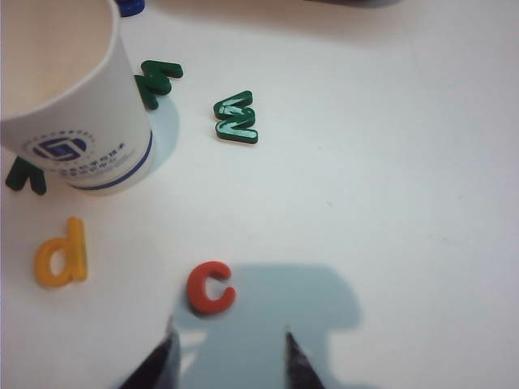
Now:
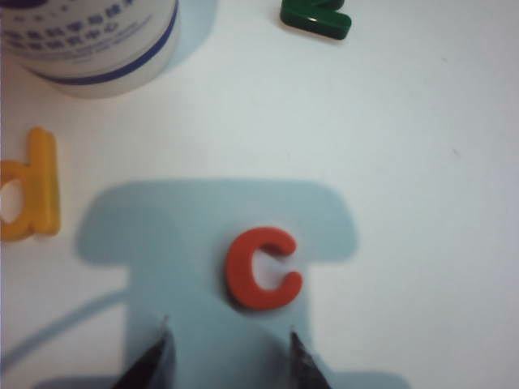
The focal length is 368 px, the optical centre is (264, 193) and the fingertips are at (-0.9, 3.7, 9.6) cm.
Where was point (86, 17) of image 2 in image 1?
[99, 158]
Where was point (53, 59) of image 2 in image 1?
[82, 179]
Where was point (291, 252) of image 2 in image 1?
[228, 276]
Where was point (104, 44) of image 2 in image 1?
[109, 168]
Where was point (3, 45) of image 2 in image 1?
[56, 175]
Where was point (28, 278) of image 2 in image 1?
[70, 309]
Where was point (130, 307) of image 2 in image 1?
[133, 320]
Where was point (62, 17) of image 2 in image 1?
[87, 160]
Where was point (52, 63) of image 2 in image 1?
[81, 180]
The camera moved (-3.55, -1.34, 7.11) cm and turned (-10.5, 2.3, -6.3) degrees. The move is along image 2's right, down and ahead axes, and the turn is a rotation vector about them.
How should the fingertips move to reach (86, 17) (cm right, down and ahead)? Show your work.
In image 1: (99, 158)
Lens distortion: small
Without the rotation = (99, 158) rotated by (10.5, -2.3, 6.3) degrees = (83, 66)
Parallax in y = 66 - 17 = 49 px
Pixels from centre = 66 - 193 = -127 px
Depth = (focal length * move down - pixels from centre * move ahead) / parallax = (368 * (-1.34) - (-127) * 7.11) / 49 = (-493.12 - (-902.97)) / 49 = 409.85 / 49 = 8.4 cm
Right of the camera = (x - centre x) * depth / focal length = (86 - 264) * 8.4 / 368 = -4.1 cm
Down from the camera = (y - centre y) * depth / focal length = (17 - 193) * 8.4 / 368 = -4.0 cm
From the fingertips = (right, down, depth) - fingertips = (-4.1, -4.0, 8.4) - (-0.9, 3.7, 9.6) = (-3.2, -7.7, -1.2) cm
If I closed now, would that point be between the fingertips? no
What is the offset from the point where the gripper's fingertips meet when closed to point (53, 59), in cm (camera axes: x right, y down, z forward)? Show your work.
In image 1: (82, 179)
Lens distortion: small
Without the rotation = (82, 179) rotated by (10.5, -2.3, 6.3) degrees = (64, 87)
Parallax in y = 87 - 59 = 28 px
Pixels from centre = 87 - 193 = -106 px
Depth = (focal length * move down - pixels from centre * move ahead) / parallax = (368 * (-1.34) - (-106) * 7.11) / 28 = (-493.12 - (-753.66)) / 28 = 260.54 / 28 = 9.3 cm
Right of the camera = (x - centre x) * depth / focal length = (53 - 264) * 9.3 / 368 = -5.3 cm
Down from the camera = (y - centre y) * depth / focal length = (59 - 193) * 9.3 / 368 = -3.4 cm
From the fingertips = (right, down, depth) - fingertips = (-5.3, -3.4, 9.3) - (-0.9, 3.7, 9.6) = (-4.4, -7.1, -0.3) cm
If I closed now, would that point be between the fingertips? no
